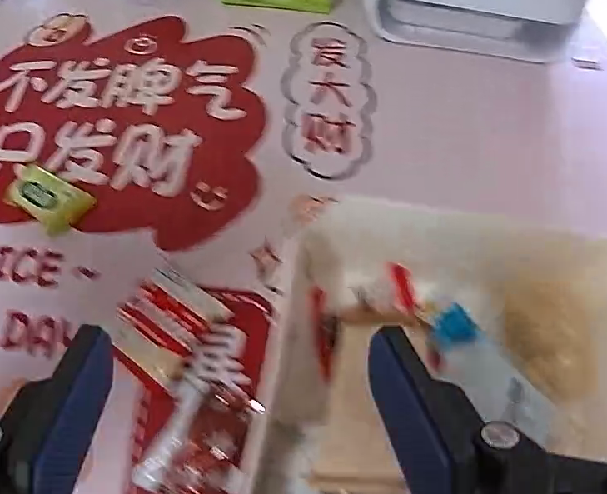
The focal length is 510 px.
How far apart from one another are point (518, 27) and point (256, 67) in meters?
0.295

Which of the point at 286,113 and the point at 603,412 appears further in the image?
the point at 286,113

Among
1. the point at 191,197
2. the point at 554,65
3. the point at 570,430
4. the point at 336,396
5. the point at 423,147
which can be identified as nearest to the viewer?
the point at 336,396

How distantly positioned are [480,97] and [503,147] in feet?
0.220

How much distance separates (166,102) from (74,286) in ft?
0.662

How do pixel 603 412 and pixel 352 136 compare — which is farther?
pixel 352 136

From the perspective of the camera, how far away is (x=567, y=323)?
33.9 cm

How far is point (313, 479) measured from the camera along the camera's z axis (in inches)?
9.55

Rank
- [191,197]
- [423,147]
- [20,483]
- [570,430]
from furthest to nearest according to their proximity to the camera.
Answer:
[423,147] > [191,197] > [570,430] > [20,483]

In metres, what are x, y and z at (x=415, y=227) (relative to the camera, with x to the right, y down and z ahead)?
(0.072, -0.011, 0.321)

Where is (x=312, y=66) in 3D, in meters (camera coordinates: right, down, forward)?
(0.012, -0.182, 0.495)

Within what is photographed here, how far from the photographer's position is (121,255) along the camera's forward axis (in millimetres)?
377

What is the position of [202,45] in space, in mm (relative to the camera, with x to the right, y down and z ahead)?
(-105, -215, 507)

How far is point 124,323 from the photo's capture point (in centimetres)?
33.4

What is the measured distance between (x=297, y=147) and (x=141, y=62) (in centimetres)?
20.2

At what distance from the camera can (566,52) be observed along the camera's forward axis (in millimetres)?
543

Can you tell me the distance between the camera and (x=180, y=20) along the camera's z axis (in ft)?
1.736

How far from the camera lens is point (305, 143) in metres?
0.443

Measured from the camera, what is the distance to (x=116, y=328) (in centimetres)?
33.4

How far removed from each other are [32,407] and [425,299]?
32.3 cm

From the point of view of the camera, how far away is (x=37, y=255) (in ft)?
1.216

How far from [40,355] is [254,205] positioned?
204 millimetres
